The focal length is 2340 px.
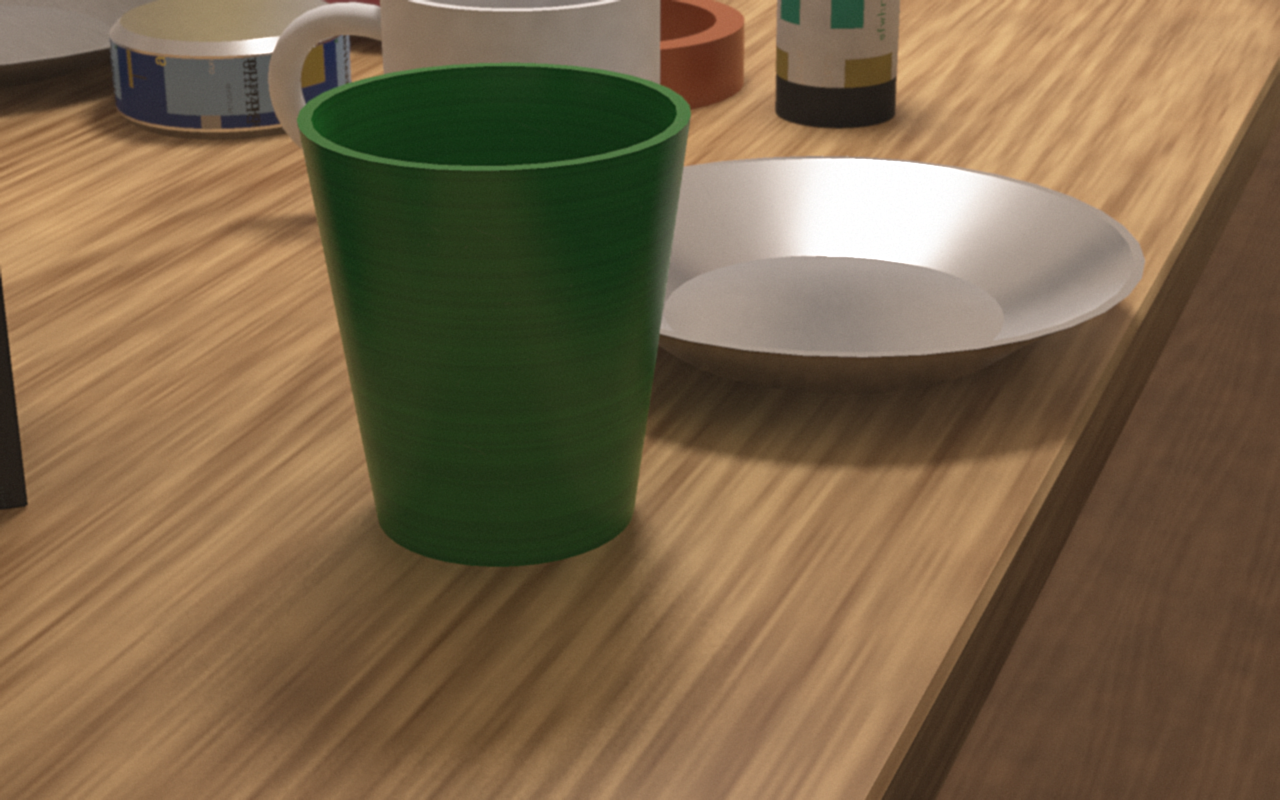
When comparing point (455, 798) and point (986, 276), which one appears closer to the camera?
point (455, 798)

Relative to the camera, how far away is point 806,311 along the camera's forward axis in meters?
0.649

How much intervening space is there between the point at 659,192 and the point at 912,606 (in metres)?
0.103

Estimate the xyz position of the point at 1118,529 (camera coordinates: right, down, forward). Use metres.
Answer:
(0.452, 0.122, 2.208)

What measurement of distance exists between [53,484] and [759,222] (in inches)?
9.40

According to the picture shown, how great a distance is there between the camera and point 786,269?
0.681 m

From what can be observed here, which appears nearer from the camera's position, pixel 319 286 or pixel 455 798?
pixel 455 798

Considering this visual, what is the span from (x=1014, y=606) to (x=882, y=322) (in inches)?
5.12

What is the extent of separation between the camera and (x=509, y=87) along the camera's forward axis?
0.542m

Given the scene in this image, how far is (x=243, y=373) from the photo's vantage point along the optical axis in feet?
2.030

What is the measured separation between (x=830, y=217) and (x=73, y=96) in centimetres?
32.4

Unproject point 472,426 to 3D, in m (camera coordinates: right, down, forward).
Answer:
(-0.036, 0.006, 0.496)

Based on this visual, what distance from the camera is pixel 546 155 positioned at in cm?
54.5

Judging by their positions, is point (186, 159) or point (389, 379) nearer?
point (389, 379)

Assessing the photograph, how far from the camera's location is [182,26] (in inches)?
32.55

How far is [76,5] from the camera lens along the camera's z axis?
3.232ft

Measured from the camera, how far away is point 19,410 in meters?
0.596
